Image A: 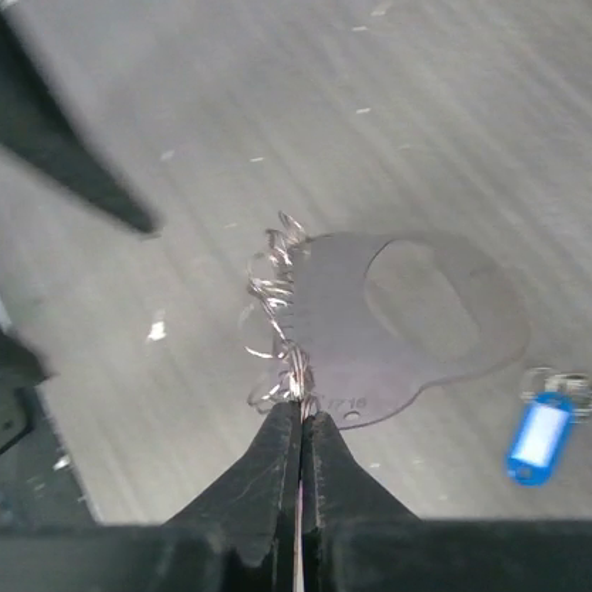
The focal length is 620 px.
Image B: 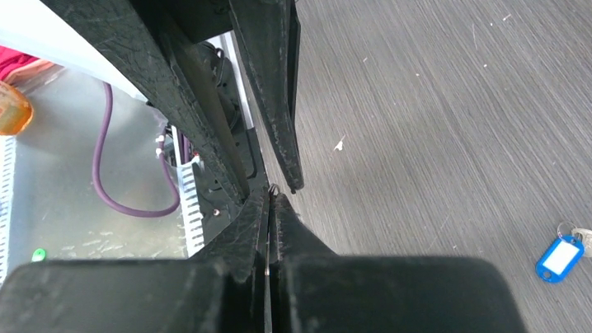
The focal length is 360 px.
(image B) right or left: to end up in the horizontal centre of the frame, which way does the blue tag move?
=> Left.
